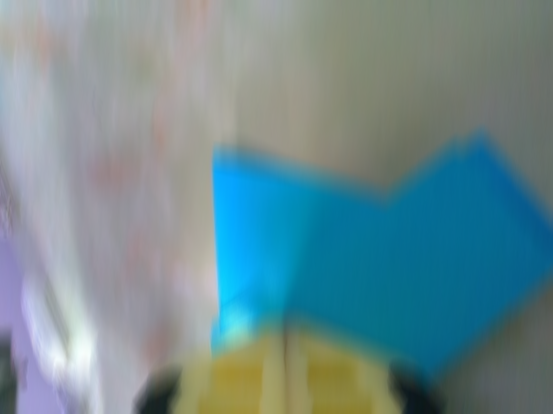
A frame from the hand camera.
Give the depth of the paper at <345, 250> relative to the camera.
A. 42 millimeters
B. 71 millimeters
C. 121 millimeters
B

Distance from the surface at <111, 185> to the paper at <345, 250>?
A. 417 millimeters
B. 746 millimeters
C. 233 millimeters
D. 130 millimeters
D

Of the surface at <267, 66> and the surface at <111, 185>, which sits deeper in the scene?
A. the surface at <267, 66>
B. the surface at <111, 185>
B

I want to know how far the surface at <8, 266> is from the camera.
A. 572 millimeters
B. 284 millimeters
A

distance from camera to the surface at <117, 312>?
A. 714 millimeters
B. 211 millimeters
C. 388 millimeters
B

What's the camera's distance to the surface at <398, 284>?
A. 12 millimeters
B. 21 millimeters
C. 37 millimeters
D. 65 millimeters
D

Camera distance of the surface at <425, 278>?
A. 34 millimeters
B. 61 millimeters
B

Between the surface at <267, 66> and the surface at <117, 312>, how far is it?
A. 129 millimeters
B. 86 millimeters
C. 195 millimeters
C

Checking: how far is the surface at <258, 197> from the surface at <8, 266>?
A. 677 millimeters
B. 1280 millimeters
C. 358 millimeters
A

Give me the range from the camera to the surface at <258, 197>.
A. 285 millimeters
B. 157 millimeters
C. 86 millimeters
C

